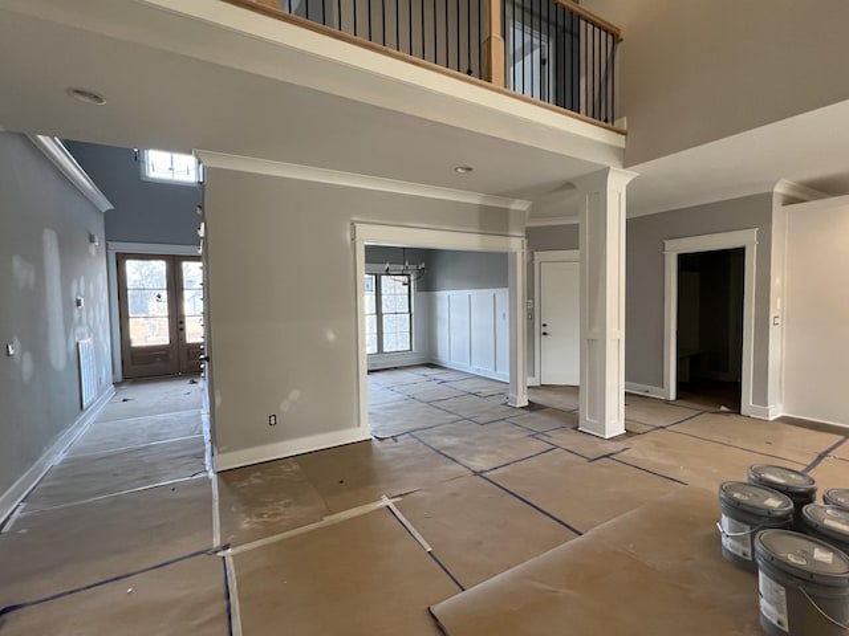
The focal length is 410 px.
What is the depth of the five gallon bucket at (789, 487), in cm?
173.4
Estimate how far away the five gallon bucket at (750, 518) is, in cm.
154.4
